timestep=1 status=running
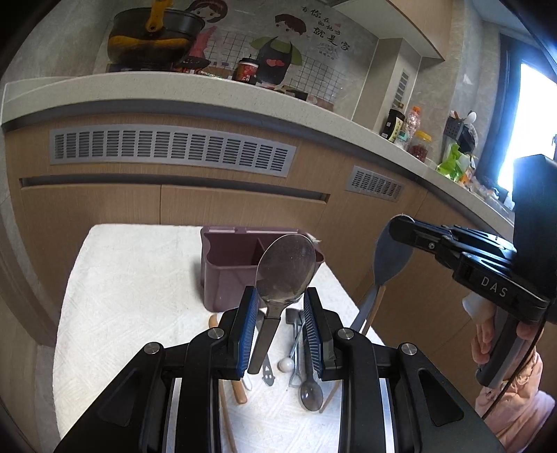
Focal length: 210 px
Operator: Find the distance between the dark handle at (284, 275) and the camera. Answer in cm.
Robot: 12.5
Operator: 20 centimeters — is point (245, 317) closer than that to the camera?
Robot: yes
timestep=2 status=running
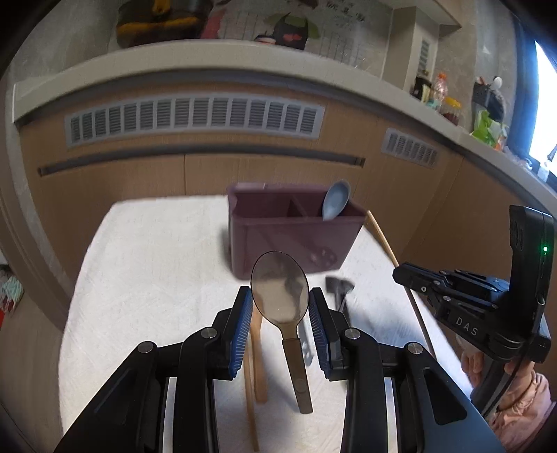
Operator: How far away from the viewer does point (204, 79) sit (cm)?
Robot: 30.8
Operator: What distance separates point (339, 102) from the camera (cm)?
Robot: 40.2
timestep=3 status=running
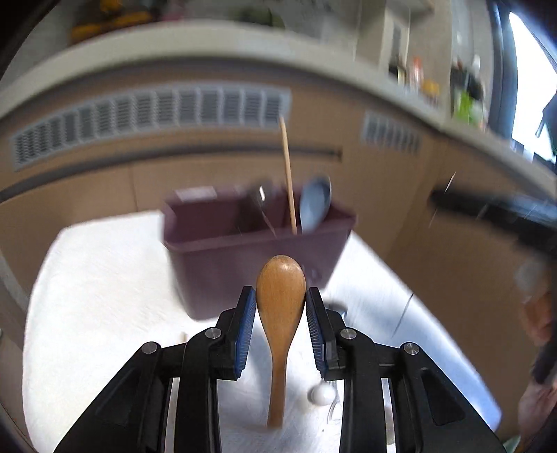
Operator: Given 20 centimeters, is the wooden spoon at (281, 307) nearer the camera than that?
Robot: yes
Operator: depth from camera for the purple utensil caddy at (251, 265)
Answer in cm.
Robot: 20.7
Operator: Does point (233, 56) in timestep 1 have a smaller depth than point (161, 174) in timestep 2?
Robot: no
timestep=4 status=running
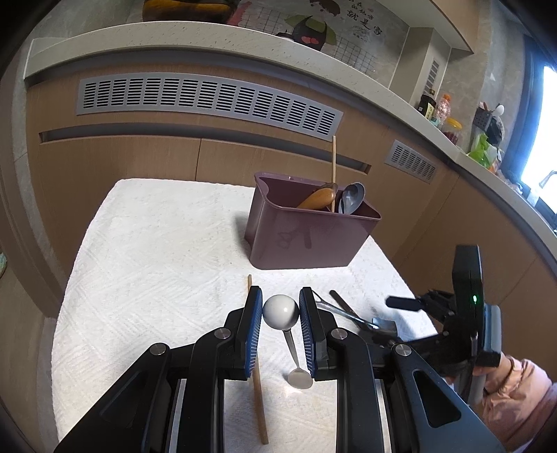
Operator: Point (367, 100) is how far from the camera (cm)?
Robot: 39.7
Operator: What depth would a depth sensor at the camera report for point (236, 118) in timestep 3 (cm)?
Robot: 34.3
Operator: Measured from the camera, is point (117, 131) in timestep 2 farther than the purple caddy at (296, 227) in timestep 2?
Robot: yes
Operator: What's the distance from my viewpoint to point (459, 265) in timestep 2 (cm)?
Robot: 58.6
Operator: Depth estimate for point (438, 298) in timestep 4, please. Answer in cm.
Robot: 22.6
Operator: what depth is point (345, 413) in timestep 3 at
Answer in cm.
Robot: 4.6
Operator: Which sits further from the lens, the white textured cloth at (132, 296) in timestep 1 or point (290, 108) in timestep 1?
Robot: point (290, 108) in timestep 1
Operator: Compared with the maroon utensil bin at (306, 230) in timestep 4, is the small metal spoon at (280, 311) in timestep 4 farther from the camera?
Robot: no
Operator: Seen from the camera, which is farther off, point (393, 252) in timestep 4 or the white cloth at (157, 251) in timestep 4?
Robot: point (393, 252) in timestep 4
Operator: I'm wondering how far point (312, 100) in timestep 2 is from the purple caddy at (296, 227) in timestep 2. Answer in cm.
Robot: 31.3
